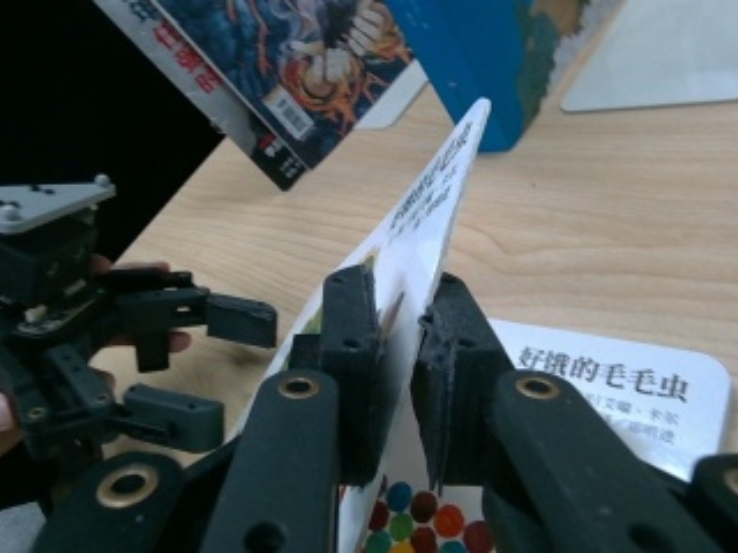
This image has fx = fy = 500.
Q: How far away does point column 383, row 148 sit from the point where this was shot? Give it in centimetres. A rough figure will do. Just the number.
A: 36
Q: Estimate depth: point column 487, row 231. Give it in centimetres. A rough figure will do. Just the number.
A: 25
Q: Point column 383, row 148 and point column 487, row 231: distance? Give it in centimetres. A rough figure will do. Just the number.
A: 14
Q: Could you check which is nearer to the camera, point column 185, row 91 or point column 570, row 125?
A: point column 570, row 125
Q: From the camera, how far is point column 294, row 226? Give it in centimetres. A rough figure will do. Just the number.
A: 36
Q: Is point column 591, row 123 nearer to the camera than point column 658, row 162, or the other way round?
A: point column 658, row 162
Q: How far would I have to move to get from point column 591, row 123 to point column 658, row 162 in a straight line? Give it in centimetres. A rough figure will do. Just the number.
A: 5
